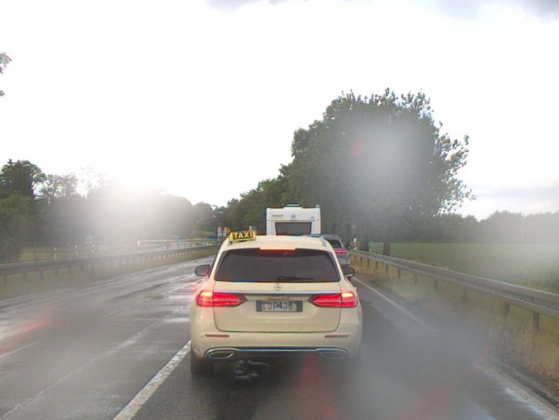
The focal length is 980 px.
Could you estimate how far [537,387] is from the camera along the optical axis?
986 centimetres

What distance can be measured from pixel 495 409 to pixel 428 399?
797mm

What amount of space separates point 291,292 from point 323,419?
1196 mm

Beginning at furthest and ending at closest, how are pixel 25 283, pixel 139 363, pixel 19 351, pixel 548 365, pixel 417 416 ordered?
pixel 25 283 > pixel 19 351 > pixel 139 363 > pixel 548 365 > pixel 417 416

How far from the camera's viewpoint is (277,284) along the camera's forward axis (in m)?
9.62

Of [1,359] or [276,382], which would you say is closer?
[276,382]

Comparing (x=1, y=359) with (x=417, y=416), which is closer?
(x=417, y=416)

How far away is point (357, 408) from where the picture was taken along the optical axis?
8.83 meters

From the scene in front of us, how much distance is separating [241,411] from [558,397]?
3.03 m

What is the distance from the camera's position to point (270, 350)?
9502mm

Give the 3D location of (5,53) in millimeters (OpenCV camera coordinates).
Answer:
(-8936, -4847, 32591)

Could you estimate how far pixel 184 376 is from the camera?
414 inches

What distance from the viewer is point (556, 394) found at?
9.18 metres

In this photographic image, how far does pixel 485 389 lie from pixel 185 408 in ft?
9.99

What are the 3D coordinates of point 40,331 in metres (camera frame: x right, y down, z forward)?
(-3.88, 1.89, 16.15)

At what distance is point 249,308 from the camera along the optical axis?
962 centimetres

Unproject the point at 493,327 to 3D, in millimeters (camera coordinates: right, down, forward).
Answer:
(3266, 1708, 14753)

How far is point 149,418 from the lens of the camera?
8363mm

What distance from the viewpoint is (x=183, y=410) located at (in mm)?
8569

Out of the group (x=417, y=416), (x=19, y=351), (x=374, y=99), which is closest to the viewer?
(x=417, y=416)

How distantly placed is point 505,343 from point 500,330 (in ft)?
4.35

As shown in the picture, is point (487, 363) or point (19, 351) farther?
point (19, 351)

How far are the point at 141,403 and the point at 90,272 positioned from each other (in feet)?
96.1
